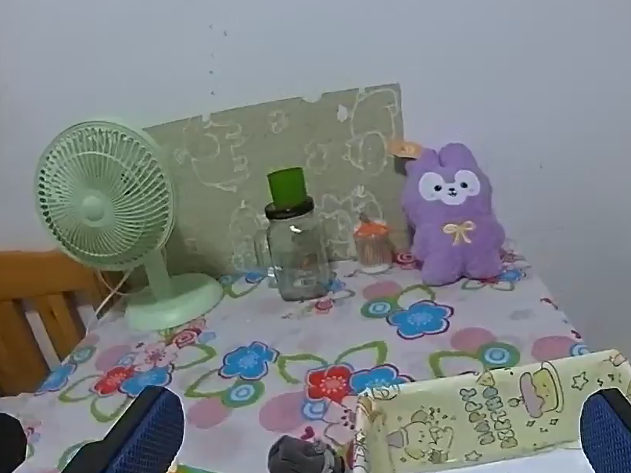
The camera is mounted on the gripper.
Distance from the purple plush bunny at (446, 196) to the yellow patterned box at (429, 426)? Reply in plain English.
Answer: They're about 41.8 cm apart.
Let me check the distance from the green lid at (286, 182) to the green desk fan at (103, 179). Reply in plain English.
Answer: 25.2 cm or so.
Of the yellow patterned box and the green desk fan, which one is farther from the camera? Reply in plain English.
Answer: Probably the green desk fan.
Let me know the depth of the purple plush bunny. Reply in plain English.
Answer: Depth: 69.1 cm.
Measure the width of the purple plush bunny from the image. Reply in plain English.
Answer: The purple plush bunny: about 12.1 cm.
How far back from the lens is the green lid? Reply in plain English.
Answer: Somewhere near 65.4 cm.
